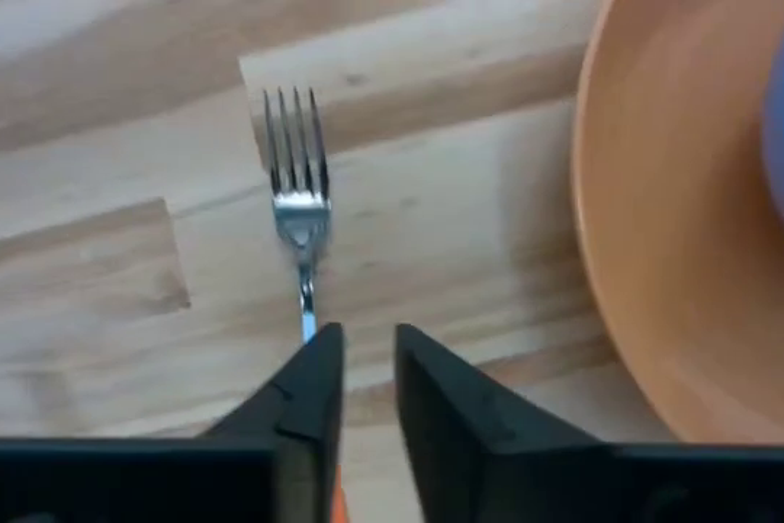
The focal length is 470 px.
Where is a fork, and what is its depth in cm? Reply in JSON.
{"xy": [295, 154], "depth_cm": 18.1}
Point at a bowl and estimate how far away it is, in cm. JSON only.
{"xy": [683, 233], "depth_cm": 17.3}
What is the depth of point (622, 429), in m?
0.179
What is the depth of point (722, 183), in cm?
17.2
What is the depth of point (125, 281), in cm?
18.7
